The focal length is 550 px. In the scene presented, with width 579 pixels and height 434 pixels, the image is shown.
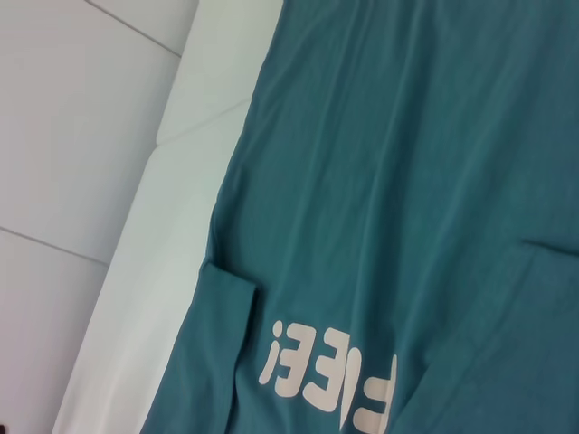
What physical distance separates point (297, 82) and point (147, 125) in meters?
0.508

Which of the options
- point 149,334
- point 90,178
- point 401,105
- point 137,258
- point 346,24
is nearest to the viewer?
point 401,105

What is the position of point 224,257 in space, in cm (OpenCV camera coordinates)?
(-7.3, 3.9, 56.7)

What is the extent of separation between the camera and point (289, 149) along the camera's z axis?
1.772ft

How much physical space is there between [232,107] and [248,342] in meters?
0.350

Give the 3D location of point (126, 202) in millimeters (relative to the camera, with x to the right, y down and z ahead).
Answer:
(-304, -31, 994)

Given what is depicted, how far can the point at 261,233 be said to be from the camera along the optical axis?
0.526 meters

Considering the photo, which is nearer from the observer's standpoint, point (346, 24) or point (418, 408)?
point (418, 408)

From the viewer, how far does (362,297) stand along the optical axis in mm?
358

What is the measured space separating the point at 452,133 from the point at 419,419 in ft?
0.594

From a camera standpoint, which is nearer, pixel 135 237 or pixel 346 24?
pixel 346 24

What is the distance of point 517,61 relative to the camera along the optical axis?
0.343 metres

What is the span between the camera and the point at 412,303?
1.098 ft

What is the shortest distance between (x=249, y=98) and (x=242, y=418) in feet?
1.279

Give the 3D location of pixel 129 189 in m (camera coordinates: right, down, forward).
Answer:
(-0.298, -0.055, 0.995)

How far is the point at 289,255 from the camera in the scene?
1.552 feet

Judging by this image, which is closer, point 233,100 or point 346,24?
point 346,24

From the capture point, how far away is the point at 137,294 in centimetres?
76.4

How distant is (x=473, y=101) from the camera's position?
1.177 feet

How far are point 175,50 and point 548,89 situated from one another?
32.62 inches

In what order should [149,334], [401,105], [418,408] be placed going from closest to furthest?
[418,408], [401,105], [149,334]

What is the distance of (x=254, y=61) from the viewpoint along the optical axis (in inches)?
27.81

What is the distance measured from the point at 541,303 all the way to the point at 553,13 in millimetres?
185
